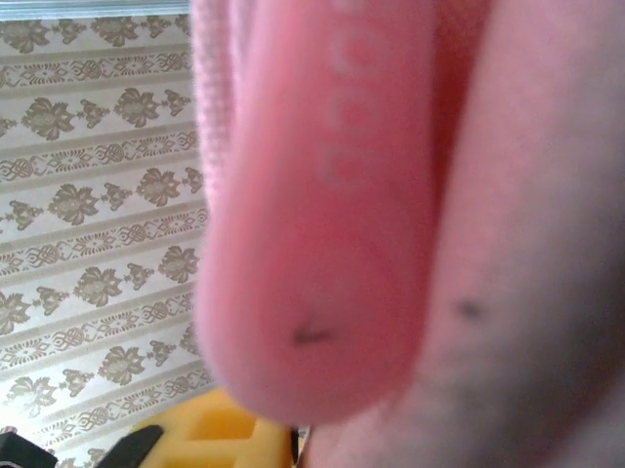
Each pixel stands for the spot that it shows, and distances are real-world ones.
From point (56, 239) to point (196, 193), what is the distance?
0.234 meters

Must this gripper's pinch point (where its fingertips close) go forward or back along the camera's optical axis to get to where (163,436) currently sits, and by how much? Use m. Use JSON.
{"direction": "back", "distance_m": 0.034}

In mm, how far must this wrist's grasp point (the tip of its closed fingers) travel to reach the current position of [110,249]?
646

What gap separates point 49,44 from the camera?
1.988 feet

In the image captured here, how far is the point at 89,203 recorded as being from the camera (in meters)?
0.627

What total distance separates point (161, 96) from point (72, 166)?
0.623 ft

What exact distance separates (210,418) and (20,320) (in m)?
0.695

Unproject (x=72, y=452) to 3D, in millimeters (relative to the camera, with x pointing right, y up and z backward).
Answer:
(-396, -359, -616)

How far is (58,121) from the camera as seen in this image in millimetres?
611

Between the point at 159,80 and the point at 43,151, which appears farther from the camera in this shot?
the point at 159,80

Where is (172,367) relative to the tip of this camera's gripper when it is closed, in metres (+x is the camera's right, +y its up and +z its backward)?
(-0.255, -0.202, -0.580)

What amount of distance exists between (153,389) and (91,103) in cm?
49.9

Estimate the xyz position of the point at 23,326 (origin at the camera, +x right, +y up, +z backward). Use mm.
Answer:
(-458, -145, -592)

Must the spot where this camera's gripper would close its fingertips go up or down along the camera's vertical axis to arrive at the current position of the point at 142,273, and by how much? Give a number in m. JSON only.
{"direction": "down", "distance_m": 0.033}

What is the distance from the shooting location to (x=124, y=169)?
0.647m

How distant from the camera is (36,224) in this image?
59.9 centimetres

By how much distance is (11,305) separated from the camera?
0.586 m

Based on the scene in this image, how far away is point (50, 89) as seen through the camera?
0.607m

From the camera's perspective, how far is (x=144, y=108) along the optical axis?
65.8 cm

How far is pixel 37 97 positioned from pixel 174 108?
20.6 centimetres

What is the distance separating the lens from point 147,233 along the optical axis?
2.166ft

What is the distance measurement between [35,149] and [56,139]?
33 mm

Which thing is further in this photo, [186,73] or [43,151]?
[186,73]

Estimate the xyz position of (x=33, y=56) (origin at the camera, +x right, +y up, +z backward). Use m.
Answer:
(-0.447, 0.282, -0.598)
